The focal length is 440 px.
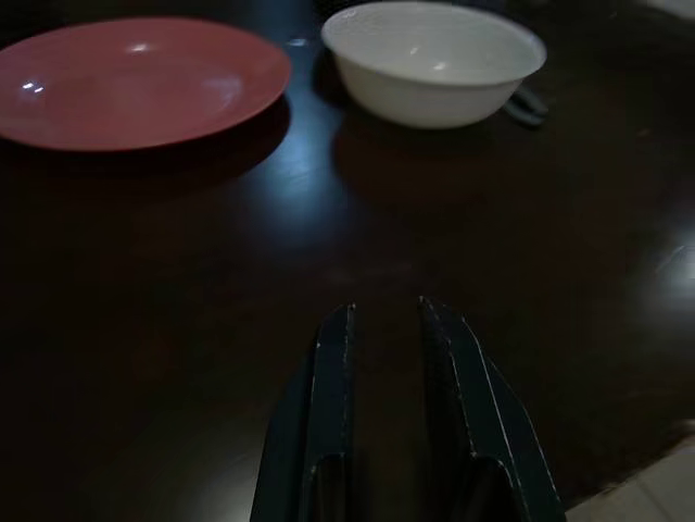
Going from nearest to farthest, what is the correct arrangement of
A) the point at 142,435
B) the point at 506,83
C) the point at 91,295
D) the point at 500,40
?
the point at 142,435 → the point at 91,295 → the point at 506,83 → the point at 500,40

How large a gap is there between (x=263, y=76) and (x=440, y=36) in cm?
14.8

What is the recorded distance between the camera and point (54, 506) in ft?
0.453

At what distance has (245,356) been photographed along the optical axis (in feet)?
0.590

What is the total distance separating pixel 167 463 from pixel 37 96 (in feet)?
0.965

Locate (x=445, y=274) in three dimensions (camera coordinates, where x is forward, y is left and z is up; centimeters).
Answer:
(21.9, -4.8, -0.8)

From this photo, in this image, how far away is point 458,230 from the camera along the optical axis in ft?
0.800

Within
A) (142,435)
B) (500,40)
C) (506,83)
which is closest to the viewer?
(142,435)

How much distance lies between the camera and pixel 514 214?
0.839 ft

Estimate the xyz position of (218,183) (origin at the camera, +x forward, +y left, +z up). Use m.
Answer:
(0.264, 0.079, 0.045)

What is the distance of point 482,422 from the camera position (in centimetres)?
6.9

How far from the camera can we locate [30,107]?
29.6 centimetres

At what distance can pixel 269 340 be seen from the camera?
0.609 ft

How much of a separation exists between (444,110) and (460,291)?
5.18 inches

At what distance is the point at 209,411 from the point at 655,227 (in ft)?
0.850

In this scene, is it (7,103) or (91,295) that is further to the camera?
(7,103)

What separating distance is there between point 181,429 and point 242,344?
0.040 m

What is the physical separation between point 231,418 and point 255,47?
1.007ft

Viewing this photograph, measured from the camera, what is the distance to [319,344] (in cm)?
8.7

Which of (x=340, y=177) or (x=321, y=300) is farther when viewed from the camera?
(x=340, y=177)

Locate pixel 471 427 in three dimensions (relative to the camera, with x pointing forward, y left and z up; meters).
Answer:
(0.069, -0.019, -0.027)

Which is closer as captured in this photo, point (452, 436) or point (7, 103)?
point (452, 436)

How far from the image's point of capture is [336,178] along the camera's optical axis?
274 millimetres
